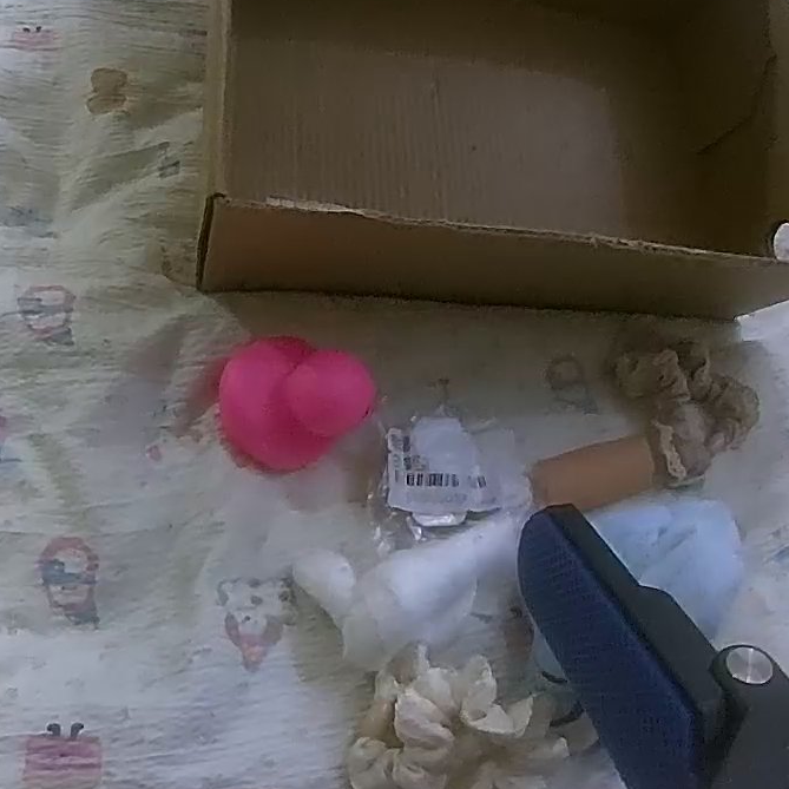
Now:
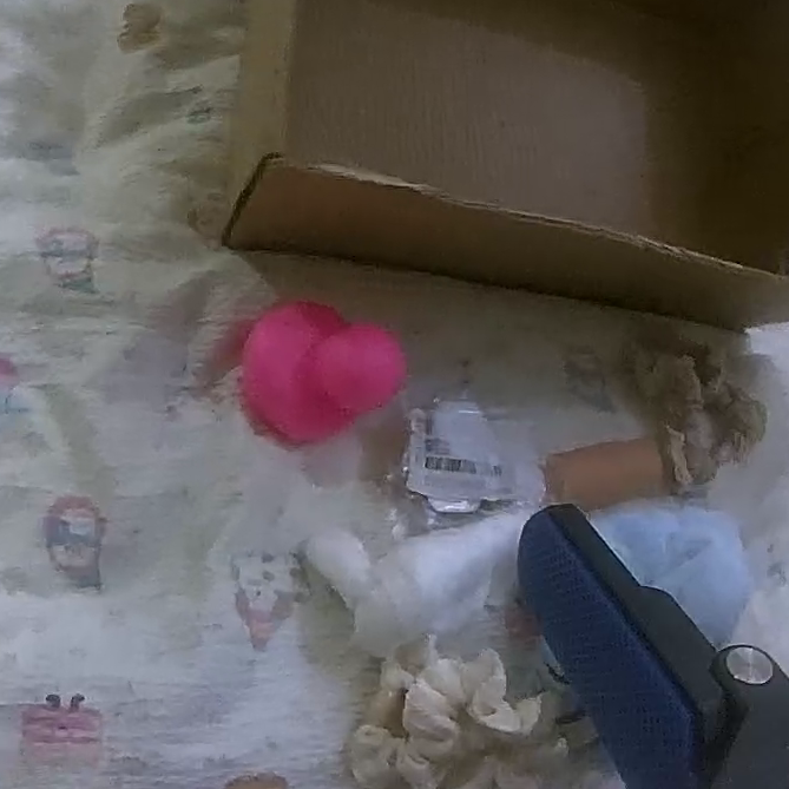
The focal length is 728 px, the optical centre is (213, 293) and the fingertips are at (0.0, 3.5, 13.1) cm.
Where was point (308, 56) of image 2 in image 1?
[256, 100]
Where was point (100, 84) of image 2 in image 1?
[73, 148]
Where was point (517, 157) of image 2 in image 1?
[483, 176]
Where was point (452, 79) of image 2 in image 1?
[411, 108]
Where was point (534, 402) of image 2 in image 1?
[517, 412]
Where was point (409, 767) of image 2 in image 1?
[406, 776]
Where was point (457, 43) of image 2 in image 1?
[413, 72]
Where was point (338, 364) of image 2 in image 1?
[308, 392]
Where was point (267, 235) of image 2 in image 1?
[236, 276]
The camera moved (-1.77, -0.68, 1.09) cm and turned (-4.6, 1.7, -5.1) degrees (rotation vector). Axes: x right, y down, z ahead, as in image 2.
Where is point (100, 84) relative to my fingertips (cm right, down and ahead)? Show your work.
Same point in image 1: (73, 148)
Lens distortion: small
Corrected for the turn = (73, 148) rotated by (4.6, -1.7, 5.1) degrees = (64, 72)
Disparity in x = 64 - 100 = -36 px
Pixels from centre = 64 - 213 = -149 px
Depth = (focal length * move right - pixels from centre * move ahead) / disparity = (728 * (-1.77) - (-149) * 1.09) / (-36) = (-1288.56 - (-162.41)) / (-36) = -1126.15 / (-36) = 31.3 cm
Right of the camera: about -5.0 cm
Down from the camera: about -9.4 cm
Offset = (right, down, depth) - fingertips = (-5.0, -9.4, 31.3) - (0.0, 3.5, 13.1) = (-5.0, -12.9, 18.2) cm
Between the fingers? no
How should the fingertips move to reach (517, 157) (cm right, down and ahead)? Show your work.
Same point in image 1: (483, 176)
Lens distortion: too large to triangulate
Depth: about 30.6 cm
Right of the camera: about 13.8 cm
Down from the camera: about -6.2 cm
Offset = (right, down, depth) - fingertips = (13.8, -6.2, 30.6) - (0.0, 3.5, 13.1) = (13.8, -9.7, 17.5) cm
Between the fingers? no
